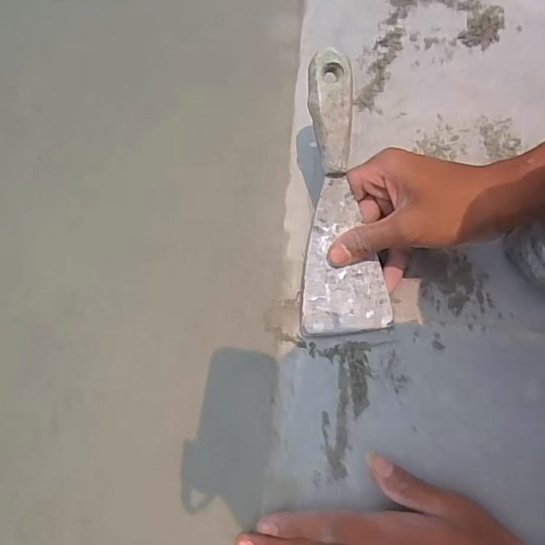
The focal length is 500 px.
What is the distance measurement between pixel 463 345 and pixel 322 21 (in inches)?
13.19

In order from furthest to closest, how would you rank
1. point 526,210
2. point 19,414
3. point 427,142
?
point 427,142 > point 19,414 > point 526,210

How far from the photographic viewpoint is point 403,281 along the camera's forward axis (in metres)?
0.403

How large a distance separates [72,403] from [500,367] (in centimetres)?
32.8

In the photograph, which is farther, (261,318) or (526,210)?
(261,318)

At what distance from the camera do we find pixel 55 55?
1.698 feet

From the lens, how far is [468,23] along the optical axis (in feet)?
1.618

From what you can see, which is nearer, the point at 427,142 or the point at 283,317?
the point at 283,317

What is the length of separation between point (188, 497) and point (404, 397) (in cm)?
17.4

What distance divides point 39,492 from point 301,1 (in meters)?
0.495

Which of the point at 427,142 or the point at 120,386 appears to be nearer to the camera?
the point at 120,386

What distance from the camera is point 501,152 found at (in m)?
0.443

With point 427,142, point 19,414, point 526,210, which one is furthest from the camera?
point 427,142

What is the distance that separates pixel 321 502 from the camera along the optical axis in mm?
350

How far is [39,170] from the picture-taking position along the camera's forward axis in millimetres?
449

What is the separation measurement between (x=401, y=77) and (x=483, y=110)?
82mm

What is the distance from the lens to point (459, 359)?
1.269 feet

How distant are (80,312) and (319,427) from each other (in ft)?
0.686

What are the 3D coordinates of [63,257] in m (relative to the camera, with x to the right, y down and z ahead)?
(-0.175, -0.013, 0.418)

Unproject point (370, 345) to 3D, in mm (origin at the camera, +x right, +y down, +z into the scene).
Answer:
(76, 57, 390)

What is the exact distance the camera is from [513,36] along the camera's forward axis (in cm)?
49.1

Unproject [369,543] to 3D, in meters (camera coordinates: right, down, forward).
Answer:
(0.061, 0.172, 0.316)

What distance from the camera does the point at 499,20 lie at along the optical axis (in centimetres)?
49.3
